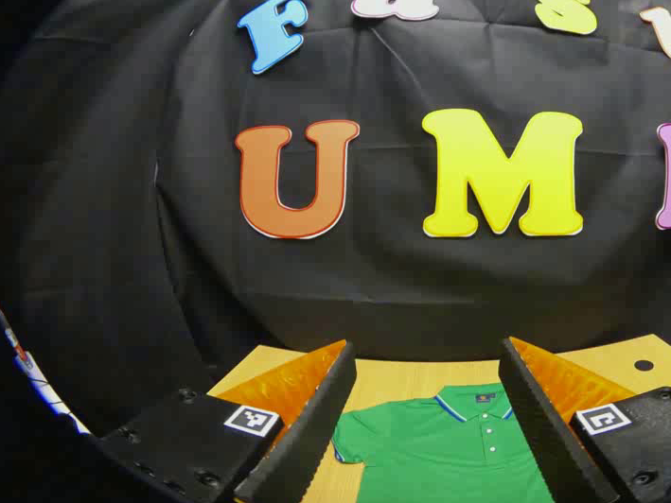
Operator: Which is the more faraway one, the desk at 399,378 or the spot at pixel 508,119?
Robot: desk at 399,378
Operator: What is the distance between the camera and the spot at pixel 509,231 (cm)? Number only.
Robot: 51
Operator: What is the direct line distance between the spot at pixel 570,237 and the desk at 399,378 (cm)? Number only.
Robot: 49
Operator: what is distance between the spot at pixel 275,127 and the spot at pixel 610,155
In cm, please. Number only.
Robot: 75
Operator: Estimate the distance from the camera to the spot at pixel 570,237. In cm, please. Number only.
Robot: 47
